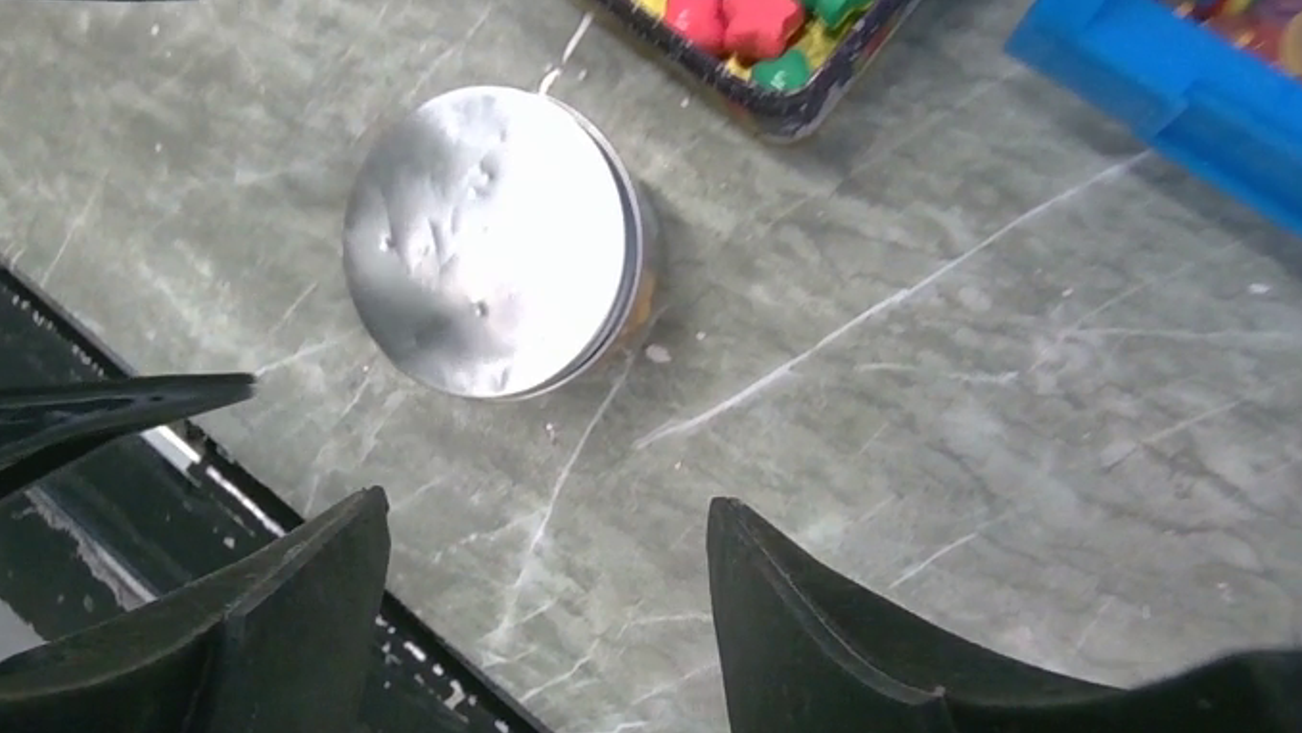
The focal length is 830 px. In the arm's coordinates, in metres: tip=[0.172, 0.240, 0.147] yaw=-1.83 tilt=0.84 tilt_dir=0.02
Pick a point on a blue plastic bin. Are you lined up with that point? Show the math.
Blue plastic bin: at (1233, 118)
Going straight down, the gripper lands at: (679, 432)
Gap right in the image ≈ 0.135 m
Gap up in the image ≈ 0.080 m
Image right, in the arm's axes = (cos(yaw), sin(yaw)) = (cos(-1.83), sin(-1.83)) = (-0.256, -0.967)
Image up, in the arm's axes = (-sin(yaw), cos(yaw)) = (0.967, -0.256)
Move = gap right · image right + gap up · image up = 0.135 · (-0.256, -0.967) + 0.080 · (0.967, -0.256) = (0.043, -0.151) m
New position = tip + move = (0.172, 0.240) + (0.043, -0.151) = (0.215, 0.089) m
Length of the move = √(0.043² + (-0.151)²) = 0.157 m
Lined up (within 0.02 m)? 0.157 ≥ 0.02, so no
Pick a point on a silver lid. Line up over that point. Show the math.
Silver lid: at (489, 256)
Going straight down, the gripper lands at: (679, 432)
Gap right in the image ≈ -0.038 m
Gap up in the image ≈ 0.053 m
Image right, in the arm's axes = (cos(yaw), sin(yaw)) = (cos(-1.83), sin(-1.83)) = (-0.256, -0.967)
Image up, in the arm's axes = (-sin(yaw), cos(yaw)) = (0.967, -0.256)
Move = gap right · image right + gap up · image up = -0.038 · (-0.256, -0.967) + 0.053 · (0.967, -0.256) = (0.061, 0.023) m
New position = tip + move = (0.172, 0.240) + (0.061, 0.023) = (0.233, 0.263) m
Length of the move = √(0.061² + 0.023²) = 0.065 m
Lined up before the move (within 0.02 m)? 0.065 ≥ 0.02, so no
